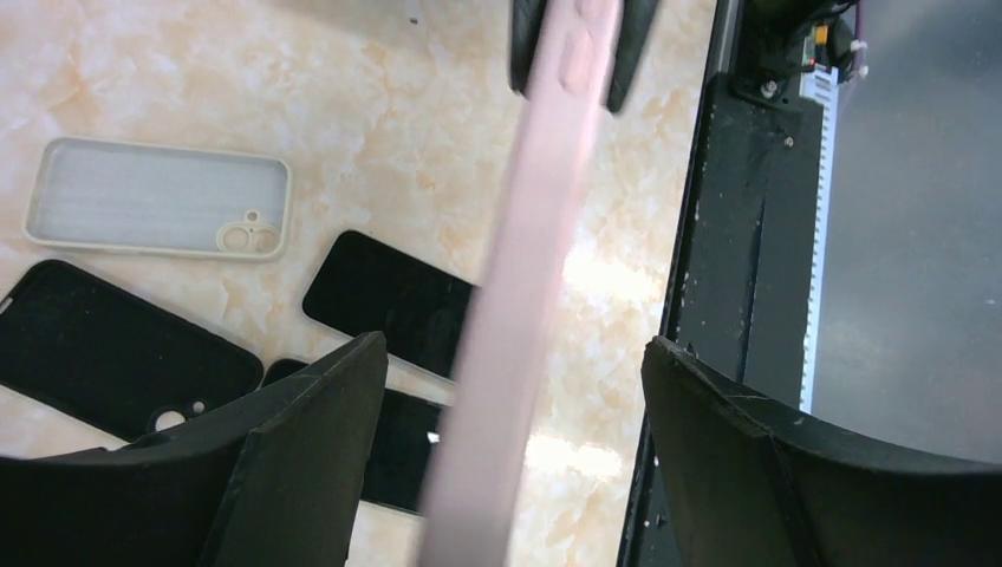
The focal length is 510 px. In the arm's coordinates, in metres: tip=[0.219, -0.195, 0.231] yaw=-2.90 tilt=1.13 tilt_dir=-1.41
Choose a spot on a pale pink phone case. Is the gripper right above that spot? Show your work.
Pale pink phone case: pixel (470, 489)
Spot straight below the gripper: (452, 387)
Offset right in the picture ≈ -0.019 m, ignoring height (the point only appears right of the landing spot because of the viewpoint)
Offset up in the picture ≈ -0.028 m
Picture right, in the arm's axes = (cos(yaw), sin(yaw)) = (cos(-2.90), sin(-2.90)) = (-0.971, -0.239)
Picture up, in the arm's axes = (-sin(yaw), cos(yaw)) = (0.239, -0.971)
Move = offset right * picture right + offset up * picture up = -0.019 * (-0.971, -0.239) + (-0.028) * (0.239, -0.971) = (0.012, 0.032) m
Target = tip + move = (0.219, -0.195) + (0.012, 0.032) = (0.231, -0.163) m
Distance to move = sqrt(0.012^2 + 0.032^2) = 0.034 m
Lined up (within 0.02 m)? 0.034 >= 0.02, so no
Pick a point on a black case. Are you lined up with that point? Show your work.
Black case: pixel (105, 357)
Spot straight below the gripper: (452, 387)
Offset right in the picture ≈ -0.215 m
Offset up in the picture ≈ 0.013 m
Picture right, in the arm's axes = (cos(yaw), sin(yaw)) = (cos(-2.90), sin(-2.90)) = (-0.971, -0.239)
Picture up, in the arm's axes = (-sin(yaw), cos(yaw)) = (0.239, -0.971)
Move = offset right * picture right + offset up * picture up = -0.215 * (-0.971, -0.239) + 0.013 * (0.239, -0.971) = (0.212, 0.039) m
Target = tip + move = (0.219, -0.195) + (0.212, 0.039) = (0.431, -0.156) m
Distance to move = sqrt(0.212^2 + 0.039^2) = 0.216 m
Lined up (within 0.02 m)? 0.216 >= 0.02, so no
